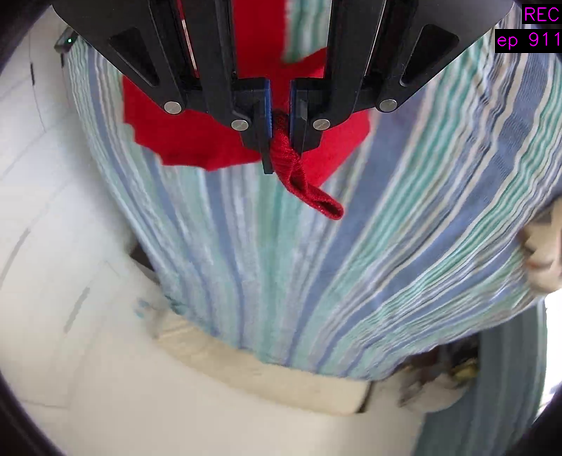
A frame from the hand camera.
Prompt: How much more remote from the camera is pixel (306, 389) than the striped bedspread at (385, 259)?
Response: 0.677 m

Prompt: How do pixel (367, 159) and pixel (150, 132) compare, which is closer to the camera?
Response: pixel (367, 159)

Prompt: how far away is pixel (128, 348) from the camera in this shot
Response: 1.241 m

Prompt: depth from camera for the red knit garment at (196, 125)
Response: 0.359 m

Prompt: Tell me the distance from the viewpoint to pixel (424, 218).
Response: 0.350 m

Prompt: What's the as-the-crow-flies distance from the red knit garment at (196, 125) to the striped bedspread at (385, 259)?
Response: 0.503 m

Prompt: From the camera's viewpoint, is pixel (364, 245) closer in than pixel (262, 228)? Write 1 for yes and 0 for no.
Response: 1

